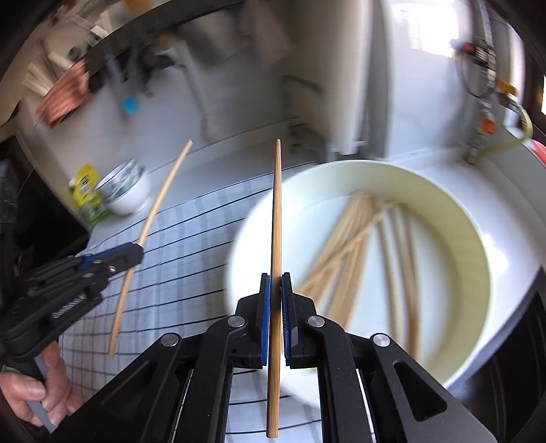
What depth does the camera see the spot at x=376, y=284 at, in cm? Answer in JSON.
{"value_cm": 21.0}
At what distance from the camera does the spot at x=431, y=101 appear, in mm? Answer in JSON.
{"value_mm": 232}
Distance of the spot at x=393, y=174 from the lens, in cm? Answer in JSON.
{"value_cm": 24.8}
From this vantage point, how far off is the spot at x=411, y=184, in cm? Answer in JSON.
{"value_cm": 23.8}
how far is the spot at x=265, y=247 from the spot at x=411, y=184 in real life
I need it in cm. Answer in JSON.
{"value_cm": 21.9}
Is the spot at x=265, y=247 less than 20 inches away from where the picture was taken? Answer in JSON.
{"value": true}
